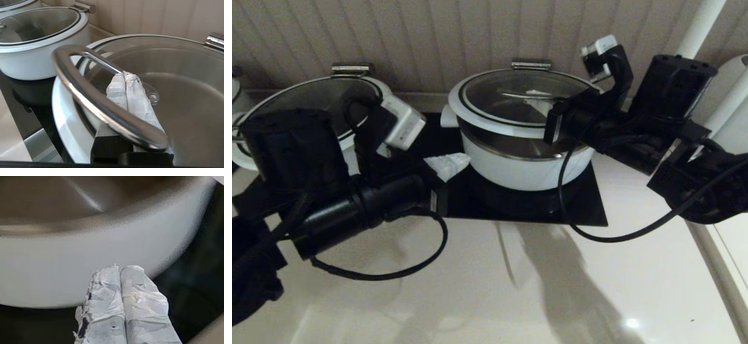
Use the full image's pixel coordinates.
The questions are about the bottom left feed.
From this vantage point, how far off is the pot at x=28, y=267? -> 25.4 cm
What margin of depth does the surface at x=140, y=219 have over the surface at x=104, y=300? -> 13.9 cm
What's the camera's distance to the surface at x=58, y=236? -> 23.2 cm
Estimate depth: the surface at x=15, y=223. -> 21.4 cm
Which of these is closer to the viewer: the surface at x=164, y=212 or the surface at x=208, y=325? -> the surface at x=164, y=212
